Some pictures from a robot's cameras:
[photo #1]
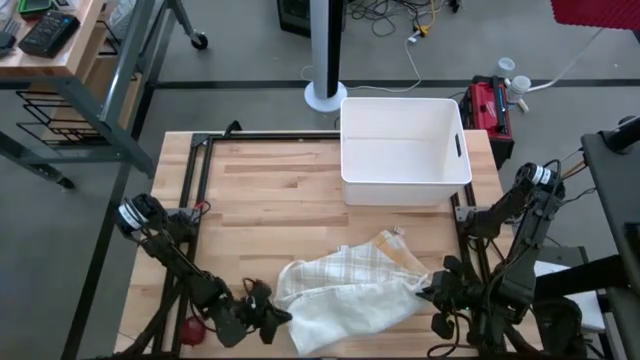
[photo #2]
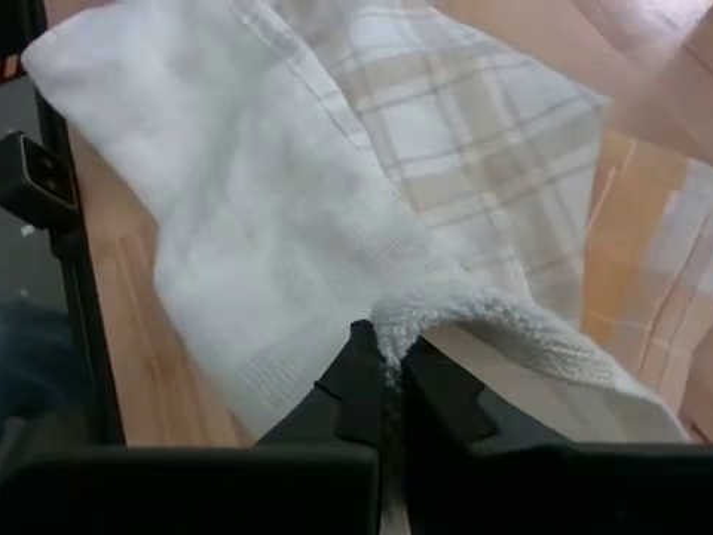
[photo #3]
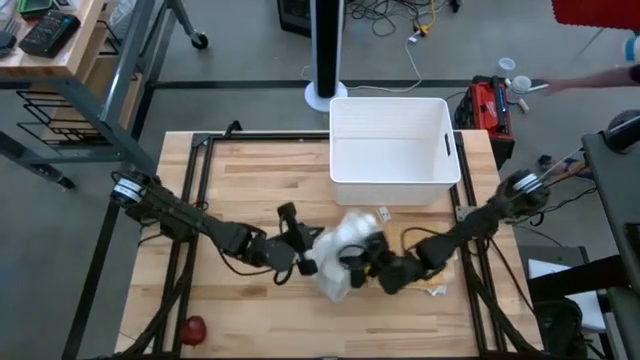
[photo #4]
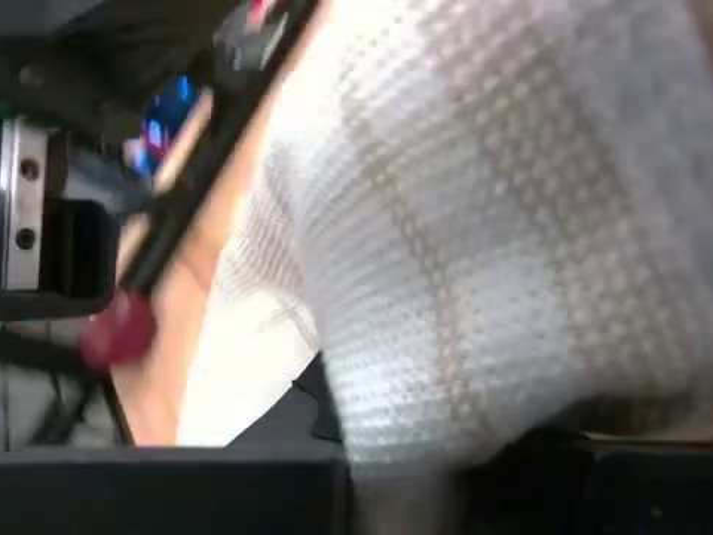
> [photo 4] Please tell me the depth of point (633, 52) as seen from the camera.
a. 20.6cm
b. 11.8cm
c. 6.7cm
c
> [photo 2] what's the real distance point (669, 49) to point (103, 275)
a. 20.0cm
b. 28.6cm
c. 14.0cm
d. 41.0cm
d
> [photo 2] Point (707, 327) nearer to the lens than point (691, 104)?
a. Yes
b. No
a
